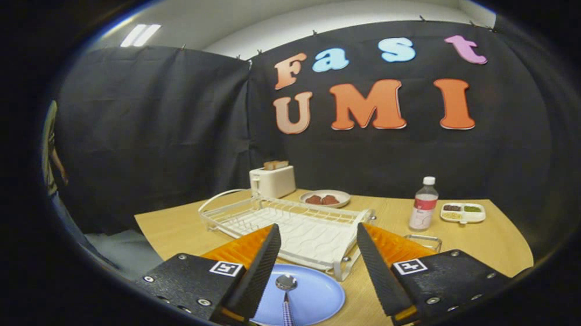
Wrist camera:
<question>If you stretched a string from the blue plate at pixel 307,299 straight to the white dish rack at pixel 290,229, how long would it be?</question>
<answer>Roughly 0.280 m.</answer>
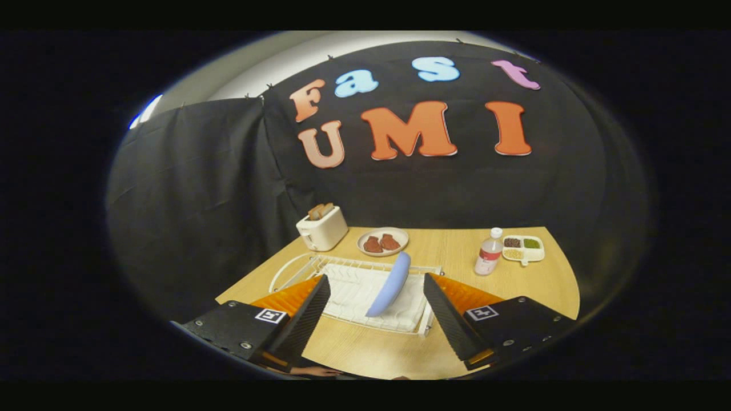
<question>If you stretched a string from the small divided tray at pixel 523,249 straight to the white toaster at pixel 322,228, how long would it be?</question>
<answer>Roughly 0.731 m.</answer>
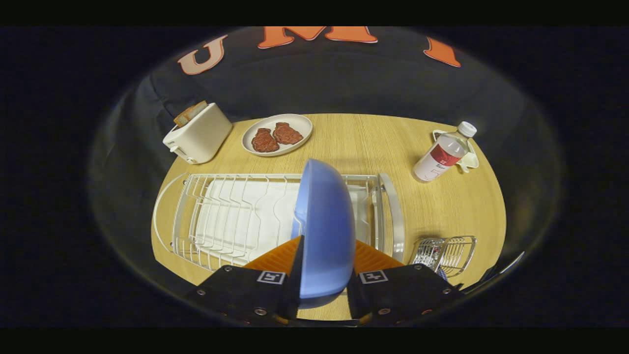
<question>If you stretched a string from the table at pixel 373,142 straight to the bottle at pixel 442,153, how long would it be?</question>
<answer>Roughly 0.180 m.</answer>
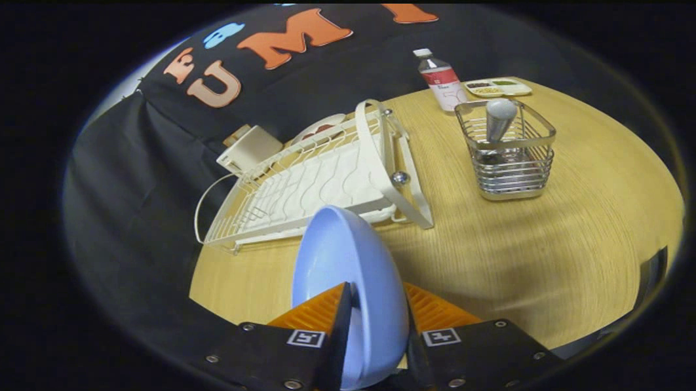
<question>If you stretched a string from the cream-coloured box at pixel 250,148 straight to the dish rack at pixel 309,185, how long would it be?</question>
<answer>Roughly 0.325 m.</answer>
